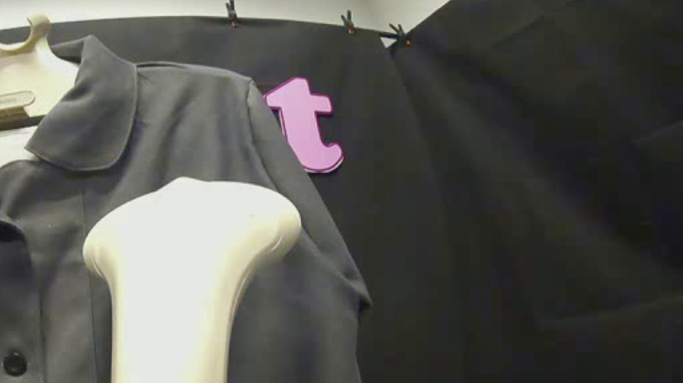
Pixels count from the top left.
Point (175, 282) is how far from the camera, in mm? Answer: 130 millimetres.
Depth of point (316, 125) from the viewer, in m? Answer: 1.114 metres.
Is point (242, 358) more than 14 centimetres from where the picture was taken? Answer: Yes.
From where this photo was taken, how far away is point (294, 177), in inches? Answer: 11.8 inches.
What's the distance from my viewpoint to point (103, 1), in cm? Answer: 162.3 centimetres.
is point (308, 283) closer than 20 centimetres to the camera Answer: No.
